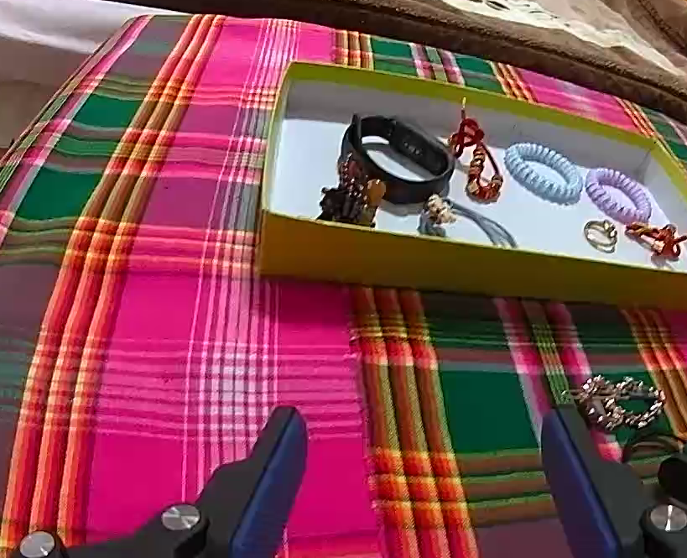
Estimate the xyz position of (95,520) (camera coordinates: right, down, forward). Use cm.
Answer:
(-8.0, 7.4, 13.6)

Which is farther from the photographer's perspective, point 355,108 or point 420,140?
point 355,108

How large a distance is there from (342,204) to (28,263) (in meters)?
0.143

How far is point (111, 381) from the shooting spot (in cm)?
16.9

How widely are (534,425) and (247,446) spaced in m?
0.109

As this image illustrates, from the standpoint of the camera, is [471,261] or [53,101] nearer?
[471,261]

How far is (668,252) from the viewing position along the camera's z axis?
0.914ft

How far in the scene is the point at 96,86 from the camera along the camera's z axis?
0.292 metres

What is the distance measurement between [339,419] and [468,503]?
0.054 meters

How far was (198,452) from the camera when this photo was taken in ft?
0.524

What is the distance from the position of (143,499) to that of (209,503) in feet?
0.255

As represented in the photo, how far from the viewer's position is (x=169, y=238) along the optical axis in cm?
22.0

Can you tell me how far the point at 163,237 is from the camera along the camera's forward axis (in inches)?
8.62

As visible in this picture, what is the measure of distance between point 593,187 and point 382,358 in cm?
20.2

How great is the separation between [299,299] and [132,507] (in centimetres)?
10.6

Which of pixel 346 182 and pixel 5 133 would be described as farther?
pixel 5 133

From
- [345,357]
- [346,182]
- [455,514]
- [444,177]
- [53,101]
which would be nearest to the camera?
[455,514]

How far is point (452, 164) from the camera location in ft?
0.883

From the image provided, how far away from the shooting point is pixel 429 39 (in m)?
0.533

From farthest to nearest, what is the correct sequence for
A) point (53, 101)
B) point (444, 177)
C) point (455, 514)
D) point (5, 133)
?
point (5, 133) > point (53, 101) > point (444, 177) > point (455, 514)

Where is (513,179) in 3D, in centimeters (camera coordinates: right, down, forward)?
(10.3, -6.2, 29.9)

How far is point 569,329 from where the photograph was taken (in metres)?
0.225

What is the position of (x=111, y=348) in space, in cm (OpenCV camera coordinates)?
(-8.7, 2.5, 17.8)
